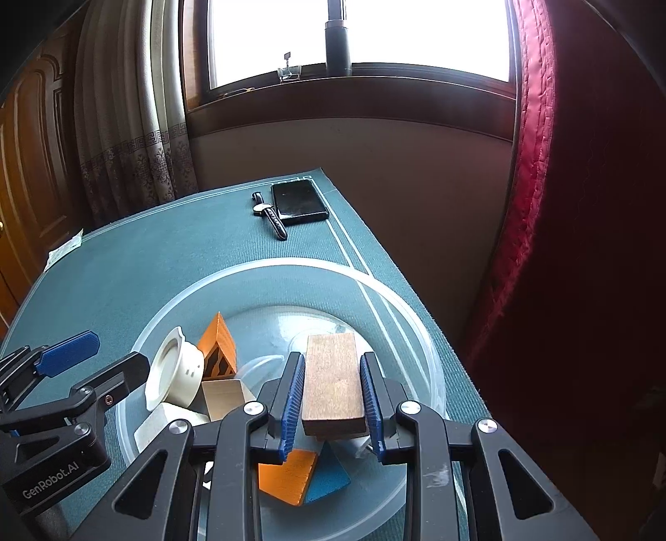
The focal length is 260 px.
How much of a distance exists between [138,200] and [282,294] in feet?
3.272

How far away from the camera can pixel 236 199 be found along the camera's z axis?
434 mm

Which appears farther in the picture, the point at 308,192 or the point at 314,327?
the point at 308,192

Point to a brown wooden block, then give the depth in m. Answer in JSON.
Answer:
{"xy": [333, 390], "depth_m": 0.106}

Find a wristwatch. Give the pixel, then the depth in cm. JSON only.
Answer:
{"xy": [268, 214], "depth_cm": 33.6}

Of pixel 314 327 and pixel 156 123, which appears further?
pixel 156 123

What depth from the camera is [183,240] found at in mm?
337

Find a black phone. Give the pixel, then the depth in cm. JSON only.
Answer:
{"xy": [299, 199], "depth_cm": 38.8}

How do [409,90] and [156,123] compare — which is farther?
[156,123]

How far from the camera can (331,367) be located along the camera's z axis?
11.4cm

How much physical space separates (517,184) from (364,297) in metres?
0.418

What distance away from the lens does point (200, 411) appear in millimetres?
144

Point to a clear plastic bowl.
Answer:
[291, 264]

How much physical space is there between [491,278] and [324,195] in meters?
0.393

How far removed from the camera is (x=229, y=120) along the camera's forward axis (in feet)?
2.042

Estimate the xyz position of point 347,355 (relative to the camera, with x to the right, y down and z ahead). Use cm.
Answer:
(0.6, 2.9, 11.8)

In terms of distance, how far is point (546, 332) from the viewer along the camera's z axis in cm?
34.6

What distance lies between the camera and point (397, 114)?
0.486m

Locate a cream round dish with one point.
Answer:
(174, 370)

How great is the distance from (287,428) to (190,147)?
1013 millimetres

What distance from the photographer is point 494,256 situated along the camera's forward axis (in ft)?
1.610

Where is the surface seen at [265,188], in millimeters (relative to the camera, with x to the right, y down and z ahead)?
(-136, -207, 462)
